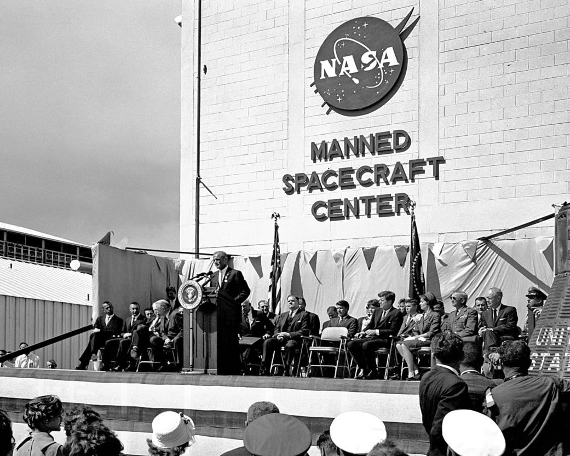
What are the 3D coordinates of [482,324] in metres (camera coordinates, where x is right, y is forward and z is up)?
(2.61, 10.28, -1.27)

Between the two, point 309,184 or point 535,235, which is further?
point 309,184

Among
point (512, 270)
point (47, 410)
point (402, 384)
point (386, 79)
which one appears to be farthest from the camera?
point (386, 79)

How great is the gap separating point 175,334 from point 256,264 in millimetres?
4330

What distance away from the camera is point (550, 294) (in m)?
6.19

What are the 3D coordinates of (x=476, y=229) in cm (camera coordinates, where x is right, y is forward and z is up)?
(354, 1440, -2)

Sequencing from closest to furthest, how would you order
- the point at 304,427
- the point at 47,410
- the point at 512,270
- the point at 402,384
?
the point at 304,427
the point at 47,410
the point at 402,384
the point at 512,270

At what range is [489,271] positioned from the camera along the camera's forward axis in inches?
529

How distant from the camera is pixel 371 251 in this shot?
48.2 feet

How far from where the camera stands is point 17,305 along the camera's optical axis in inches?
907

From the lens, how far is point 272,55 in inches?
672

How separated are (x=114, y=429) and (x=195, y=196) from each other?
8.90 m

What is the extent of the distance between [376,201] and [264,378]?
7.43 m

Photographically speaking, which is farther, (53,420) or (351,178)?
(351,178)

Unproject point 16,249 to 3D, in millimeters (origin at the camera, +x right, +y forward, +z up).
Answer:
(-10703, 30969, -850)

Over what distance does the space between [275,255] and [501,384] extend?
34.8 ft

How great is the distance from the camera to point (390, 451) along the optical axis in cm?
274

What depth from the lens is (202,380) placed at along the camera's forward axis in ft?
29.8

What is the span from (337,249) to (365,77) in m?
3.66

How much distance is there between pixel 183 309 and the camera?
9.88 metres

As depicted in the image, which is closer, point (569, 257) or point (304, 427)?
point (304, 427)

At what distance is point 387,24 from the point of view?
52.0ft

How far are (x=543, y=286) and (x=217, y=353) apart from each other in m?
6.15
